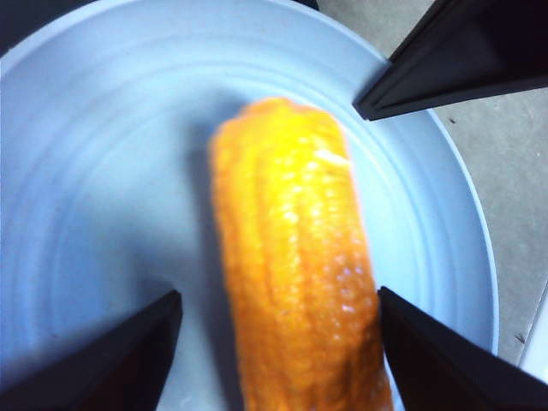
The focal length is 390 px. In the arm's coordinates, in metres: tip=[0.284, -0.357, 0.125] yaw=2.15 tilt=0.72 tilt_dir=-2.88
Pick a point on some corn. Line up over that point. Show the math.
Corn: at (295, 282)
Spot straight below the gripper: (283, 299)
Error right in the picture ≈ -0.003 m
Error up in the picture ≈ 0.002 m
Picture right, in the arm's axes = (cos(yaw), sin(yaw)) = (cos(2.15), sin(2.15)) = (-0.547, 0.837)
Picture up, in the arm's axes = (-sin(yaw), cos(yaw)) = (-0.837, -0.547)
Move = error right * picture right + error up * picture up = -0.003 * (-0.547, 0.837) + 0.002 * (-0.837, -0.547) = (0.000, -0.004) m
Goal = tip + move = (0.284, -0.357) + (0.000, -0.004) = (0.284, -0.361) m
Length of the move = sqrt(0.000^2 + (-0.004)^2) = 0.004 m
Lined up already (within 0.02 m)? 0.004 < 0.02, so yes
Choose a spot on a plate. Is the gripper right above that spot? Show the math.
Plate: at (102, 172)
Spot straight below the gripper: (283, 299)
Error right in the picture ≈ -0.060 m
Error up in the picture ≈ 0.043 m
Picture right, in the arm's axes = (cos(yaw), sin(yaw)) = (cos(2.15), sin(2.15)) = (-0.547, 0.837)
Picture up, in the arm's axes = (-sin(yaw), cos(yaw)) = (-0.837, -0.547)
Move = error right * picture right + error up * picture up = -0.060 * (-0.547, 0.837) + 0.043 * (-0.837, -0.547) = (-0.003, -0.074) m
Goal = tip + move = (0.284, -0.357) + (-0.003, -0.074) = (0.281, -0.431) m
Length of the move = sqrt((-0.003)^2 + (-0.074)^2) = 0.074 m
Lined up (within 0.02 m)? 0.074 >= 0.02, so no
